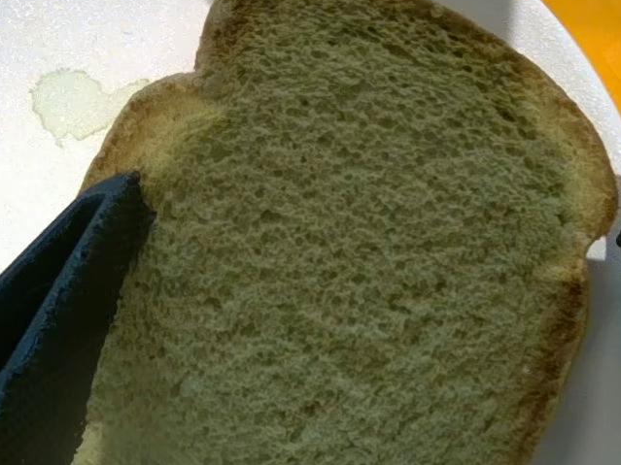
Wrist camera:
The distance between the camera and the spongy pale green bread slice at 341,281 comes out to 4.8 inches.
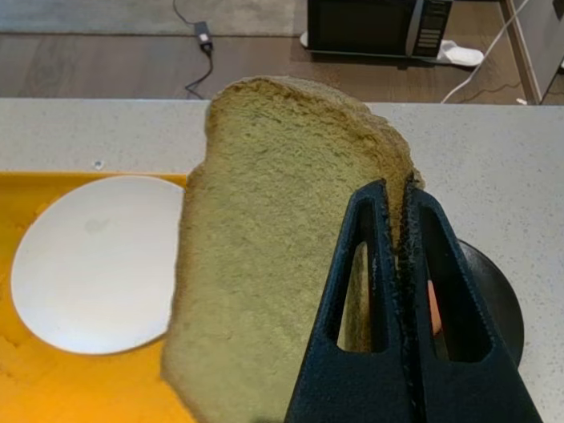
The distance between the camera and the bread at 276,256 comes out to 6.0 inches.
